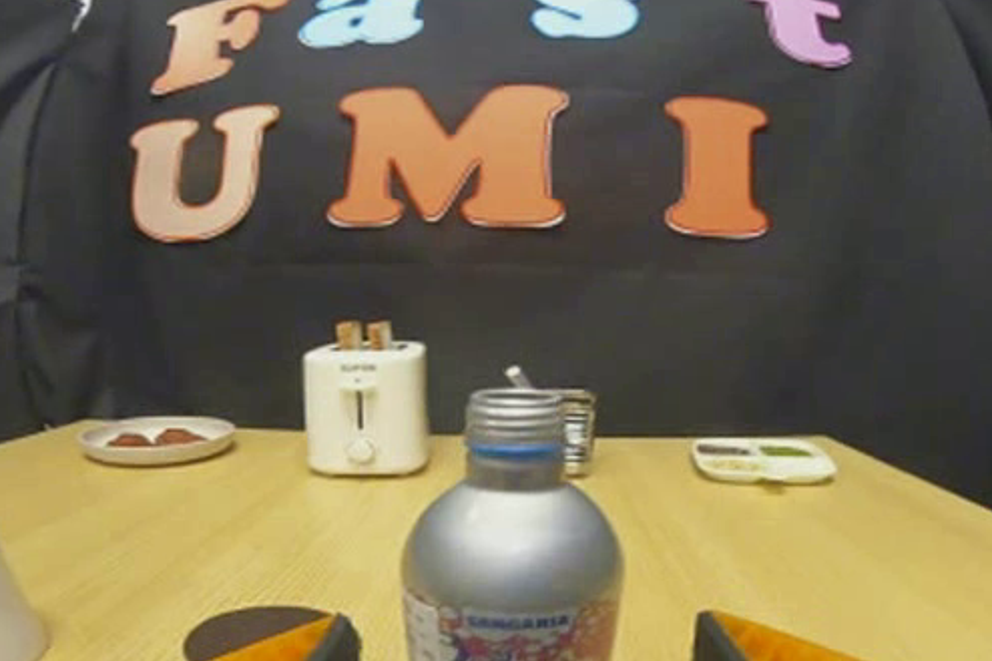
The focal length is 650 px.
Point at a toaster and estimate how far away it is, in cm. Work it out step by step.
Position in the image: (364, 408)
Endpoints: (306, 411), (425, 405)
Span in the image = √((425 − 306)² + (411 − 405)²) = 119 px
Real span ≈ 14.0 cm
Distance = focal length × real span ÷ span in the image = 650 × 14.0 ÷ 119 = 76.5 cm
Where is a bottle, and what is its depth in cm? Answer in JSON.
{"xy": [513, 599], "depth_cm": 17.7}
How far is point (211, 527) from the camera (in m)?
0.528
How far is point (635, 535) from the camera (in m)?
0.546
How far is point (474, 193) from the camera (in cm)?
99.7
